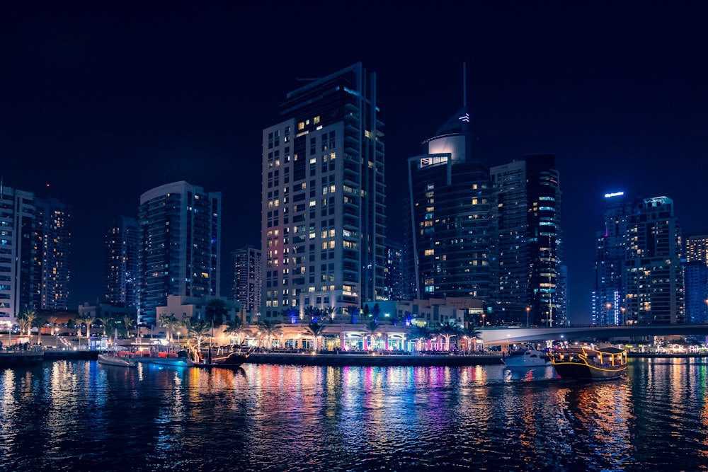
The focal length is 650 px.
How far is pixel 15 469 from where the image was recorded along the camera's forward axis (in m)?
42.6

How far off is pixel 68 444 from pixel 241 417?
17.0 metres

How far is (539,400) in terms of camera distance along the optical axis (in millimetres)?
78938

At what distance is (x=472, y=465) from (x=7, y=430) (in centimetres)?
3967

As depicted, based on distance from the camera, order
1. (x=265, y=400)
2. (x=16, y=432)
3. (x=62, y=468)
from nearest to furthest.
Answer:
(x=62, y=468) < (x=16, y=432) < (x=265, y=400)

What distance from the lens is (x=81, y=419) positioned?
2431 inches

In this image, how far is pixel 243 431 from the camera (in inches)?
2199

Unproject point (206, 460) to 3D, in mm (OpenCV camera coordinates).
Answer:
(-10300, 15660, 45344)

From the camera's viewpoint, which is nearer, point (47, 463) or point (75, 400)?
point (47, 463)

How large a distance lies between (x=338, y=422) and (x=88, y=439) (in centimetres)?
2168

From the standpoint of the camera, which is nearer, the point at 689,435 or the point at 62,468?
the point at 62,468

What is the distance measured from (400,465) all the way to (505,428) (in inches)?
684

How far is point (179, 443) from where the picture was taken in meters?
50.9

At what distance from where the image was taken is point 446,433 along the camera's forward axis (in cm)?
5547

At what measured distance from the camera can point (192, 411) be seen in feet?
222

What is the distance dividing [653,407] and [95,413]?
60631 mm

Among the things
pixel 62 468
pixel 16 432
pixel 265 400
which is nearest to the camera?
pixel 62 468

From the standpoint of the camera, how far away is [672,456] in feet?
155

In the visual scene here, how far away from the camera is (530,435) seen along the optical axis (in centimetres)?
5472

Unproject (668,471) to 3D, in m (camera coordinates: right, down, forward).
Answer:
(20.81, 15.59, 42.97)

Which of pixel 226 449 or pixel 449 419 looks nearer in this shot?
pixel 226 449

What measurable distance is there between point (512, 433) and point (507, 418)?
26.9 ft

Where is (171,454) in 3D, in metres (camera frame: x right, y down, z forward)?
(-13.19, 15.82, 47.00)
